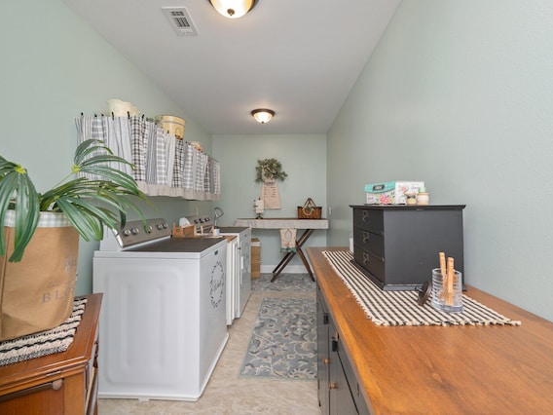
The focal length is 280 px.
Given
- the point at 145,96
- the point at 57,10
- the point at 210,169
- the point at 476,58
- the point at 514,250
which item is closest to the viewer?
the point at 514,250

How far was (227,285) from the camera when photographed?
2.60m

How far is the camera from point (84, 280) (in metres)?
1.81

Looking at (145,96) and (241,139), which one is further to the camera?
(241,139)

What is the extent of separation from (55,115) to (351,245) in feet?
6.12

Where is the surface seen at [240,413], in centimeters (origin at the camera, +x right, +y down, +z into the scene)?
(-20, 119, 161)

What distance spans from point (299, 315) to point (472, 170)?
2366 millimetres

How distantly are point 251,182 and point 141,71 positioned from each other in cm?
250

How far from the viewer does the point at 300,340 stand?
2.42m

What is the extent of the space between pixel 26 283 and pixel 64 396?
0.30 m

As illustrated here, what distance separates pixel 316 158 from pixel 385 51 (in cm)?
281

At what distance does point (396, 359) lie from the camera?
532mm

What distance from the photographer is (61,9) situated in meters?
1.64

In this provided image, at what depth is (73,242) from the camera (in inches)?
32.8

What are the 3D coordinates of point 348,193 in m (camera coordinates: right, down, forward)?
(0.79, -0.16, 3.08)

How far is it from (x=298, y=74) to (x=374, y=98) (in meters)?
0.77

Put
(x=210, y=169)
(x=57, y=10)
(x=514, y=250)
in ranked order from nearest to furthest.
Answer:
(x=514, y=250), (x=57, y=10), (x=210, y=169)

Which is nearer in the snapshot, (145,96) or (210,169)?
(145,96)

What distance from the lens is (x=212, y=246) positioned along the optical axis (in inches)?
80.0

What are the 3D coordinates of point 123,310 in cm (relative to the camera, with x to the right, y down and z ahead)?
(-94, 63, 171)

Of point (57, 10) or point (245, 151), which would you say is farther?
point (245, 151)

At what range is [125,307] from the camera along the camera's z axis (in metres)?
1.71

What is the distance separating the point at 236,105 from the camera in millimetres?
3290
